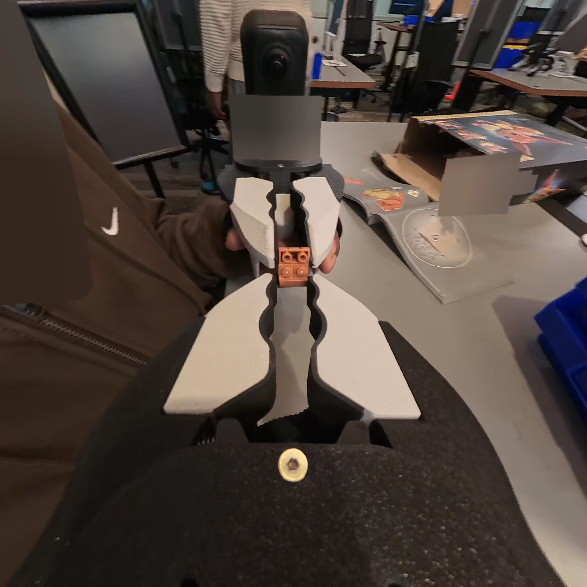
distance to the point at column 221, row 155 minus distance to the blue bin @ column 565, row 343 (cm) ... 217
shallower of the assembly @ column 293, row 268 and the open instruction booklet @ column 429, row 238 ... assembly
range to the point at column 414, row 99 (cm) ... 217
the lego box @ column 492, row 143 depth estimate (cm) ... 45
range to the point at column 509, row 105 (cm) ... 255
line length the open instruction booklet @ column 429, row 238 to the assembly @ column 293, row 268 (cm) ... 32
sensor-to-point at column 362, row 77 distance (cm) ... 163
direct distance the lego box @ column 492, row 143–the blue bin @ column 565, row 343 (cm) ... 41
